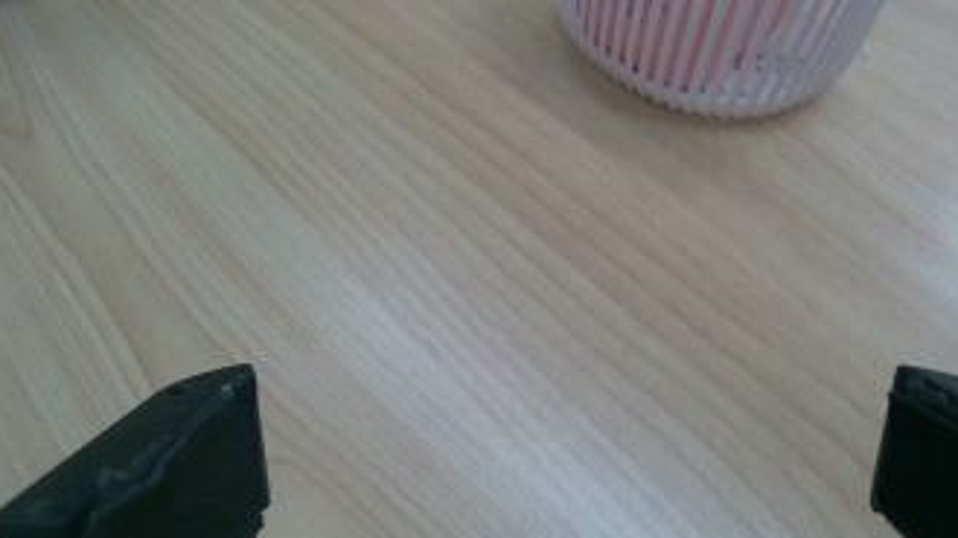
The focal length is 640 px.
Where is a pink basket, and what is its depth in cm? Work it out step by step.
Position in the image: (726, 50)
Opposite edges: (592, 59), (851, 59)
Apparent size = 851 - 592 = 259 px
Physical size ≈ 9.4 cm
Depth = focal length × physical size / apparent size = 640 × 9.4 / 259 = 23.2 cm
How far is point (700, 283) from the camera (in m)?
0.202
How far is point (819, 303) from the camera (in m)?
0.198
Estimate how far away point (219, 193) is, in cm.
22.1
